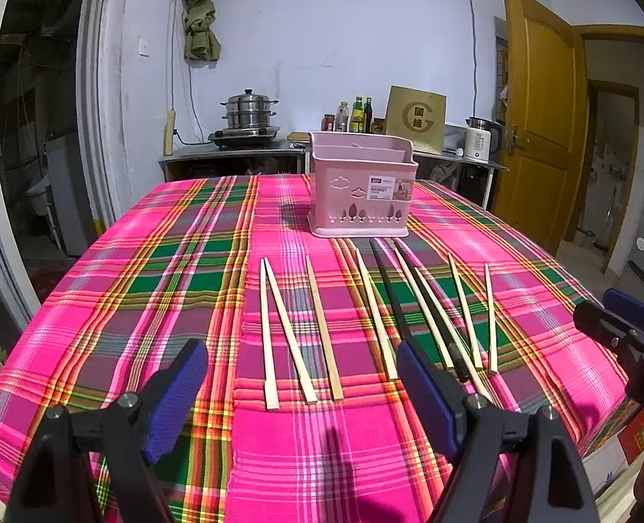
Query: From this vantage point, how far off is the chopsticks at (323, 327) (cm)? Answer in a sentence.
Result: The camera sees the chopsticks at (323, 327) at a depth of 23.8 centimetres.
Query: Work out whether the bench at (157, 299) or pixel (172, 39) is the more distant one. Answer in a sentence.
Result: Comparing how far the bench at (157, 299) and pixel (172, 39) are from the camera, the farther is pixel (172, 39).
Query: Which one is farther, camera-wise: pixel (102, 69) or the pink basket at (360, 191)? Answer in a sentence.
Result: For pixel (102, 69) versus the pink basket at (360, 191), the deeper object is pixel (102, 69).
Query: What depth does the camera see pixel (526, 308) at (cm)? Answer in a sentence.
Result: Pixel (526, 308) is at a depth of 26.8 centimetres.
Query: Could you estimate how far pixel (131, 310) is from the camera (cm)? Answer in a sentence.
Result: Pixel (131, 310) appears at a camera distance of 23.5 centimetres.
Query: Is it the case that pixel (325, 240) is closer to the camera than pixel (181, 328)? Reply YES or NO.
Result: NO
